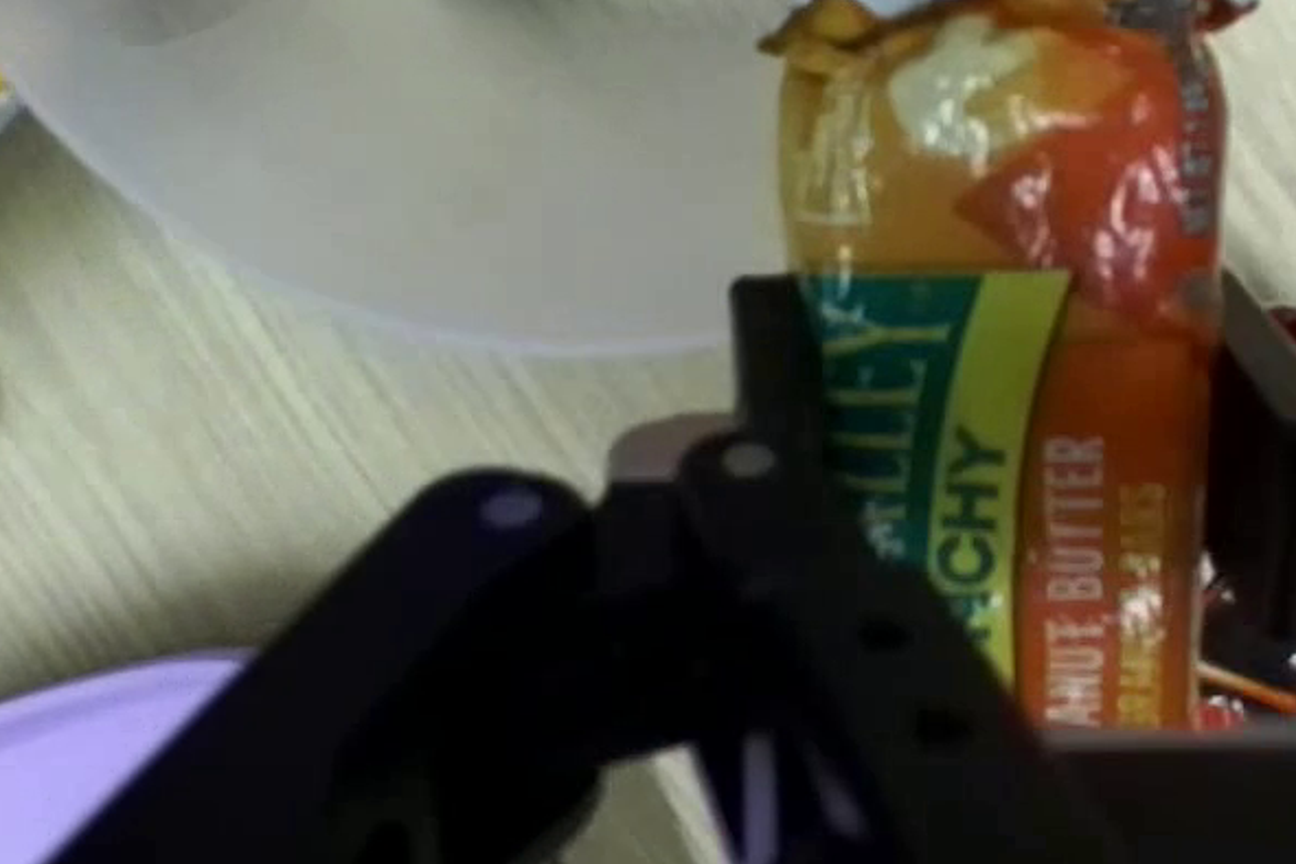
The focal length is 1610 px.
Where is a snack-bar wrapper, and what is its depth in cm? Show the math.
Position in the image: (998, 104)
Edges: (817, 318), (1216, 346)
Span in pixels = sqrt((1216 - 817)^2 + (346 - 318)^2) = 400 px
Real span: about 3.7 cm
Depth = focal length * real span / span in pixels = 1610 * 3.7 / 400 = 14.9 cm
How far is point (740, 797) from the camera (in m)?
0.112
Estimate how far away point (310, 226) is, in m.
0.234
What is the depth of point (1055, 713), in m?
0.152
